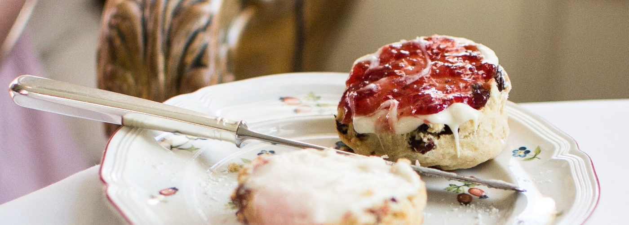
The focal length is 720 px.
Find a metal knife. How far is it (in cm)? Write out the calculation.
Position in the image: (164, 116)
Edges: (9, 86), (519, 188)
Size in pixels = sqrt((519 - 9)**2 + (188 - 86)**2) = 520 px
Real size ~ 19.8 cm
Distance = focal length * real size / size in pixels = 720 * 19.8 / 520 = 27.4 cm
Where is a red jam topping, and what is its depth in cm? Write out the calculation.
Position in the image: (419, 78)
Edges: (345, 91), (496, 67)
Size in pixels = sqrt((496 - 345)**2 + (91 - 67)**2) = 153 px
Real size ~ 5.9 cm
Distance = focal length * real size / size in pixels = 720 * 5.9 / 153 = 27.8 cm
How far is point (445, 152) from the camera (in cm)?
26.2
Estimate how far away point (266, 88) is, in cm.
33.9
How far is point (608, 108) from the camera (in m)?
0.347
